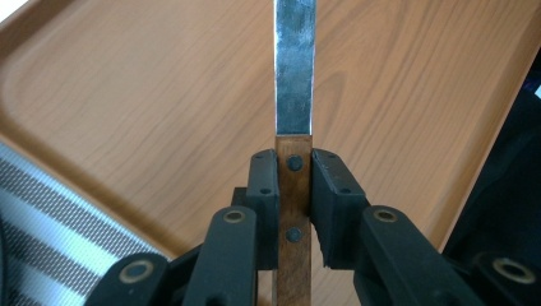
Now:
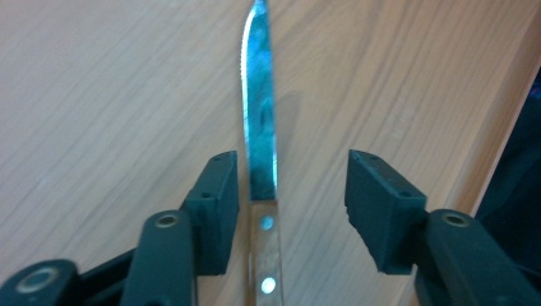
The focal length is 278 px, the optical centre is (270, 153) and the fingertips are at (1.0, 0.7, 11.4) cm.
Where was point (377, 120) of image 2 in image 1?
[402, 98]
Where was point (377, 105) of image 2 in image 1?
[402, 86]
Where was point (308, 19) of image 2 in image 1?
[350, 17]
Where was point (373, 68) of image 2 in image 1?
[400, 57]
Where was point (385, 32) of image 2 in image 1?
[410, 30]
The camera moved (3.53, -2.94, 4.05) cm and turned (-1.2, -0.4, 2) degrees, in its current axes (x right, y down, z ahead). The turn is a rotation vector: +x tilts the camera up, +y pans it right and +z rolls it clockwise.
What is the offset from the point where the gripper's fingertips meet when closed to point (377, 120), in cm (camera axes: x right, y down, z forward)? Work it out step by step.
Same point in image 1: (402, 98)
Lens distortion: small
With the camera's turn undone = (402, 98) rotated by (1.2, 0.4, -2) degrees = (403, 87)
Disparity in y = 87 - 120 = -33 px
Pixels from centre = 87 - 153 = -66 px
Depth = (focal length × move down - pixels from centre × move ahead) / disparity = (278 × (-2.94) - (-66) × 4.05) / (-33) = (-817.32 - (-267.3)) / (-33) = -550.02 / (-33) = 16.7 cm
Right of the camera = (x - centre x) × depth / focal length = (377 - 270) × 16.7 / 278 = 6.4 cm
Down from the camera = (y - centre y) × depth / focal length = (120 - 153) × 16.7 / 278 = -2.0 cm
Offset = (right, down, depth) - fingertips = (6.4, -2.0, 16.7) - (1.0, 0.7, 11.4) = (5.4, -2.7, 5.3) cm
Between the fingers? no
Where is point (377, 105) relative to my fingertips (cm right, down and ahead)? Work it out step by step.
Same point in image 1: (402, 86)
Lens distortion: small
With the camera's turn undone = (402, 86) rotated by (1.2, 0.4, -2) degrees = (403, 75)
Disparity in y = 75 - 105 = -30 px
Pixels from centre = 75 - 153 = -78 px
Depth = (focal length × move down - pixels from centre × move ahead) / disparity = (278 × (-2.94) - (-78) × 4.05) / (-30) = (-817.32 - (-315.9)) / (-30) = -501.42 / (-30) = 16.7 cm
Right of the camera = (x - centre x) × depth / focal length = (377 - 270) × 16.7 / 278 = 6.4 cm
Down from the camera = (y - centre y) × depth / focal length = (105 - 153) × 16.7 / 278 = -2.9 cm
Offset = (right, down, depth) - fingertips = (6.4, -2.9, 16.7) - (1.0, 0.7, 11.4) = (5.4, -3.6, 5.3) cm
Between the fingers? no
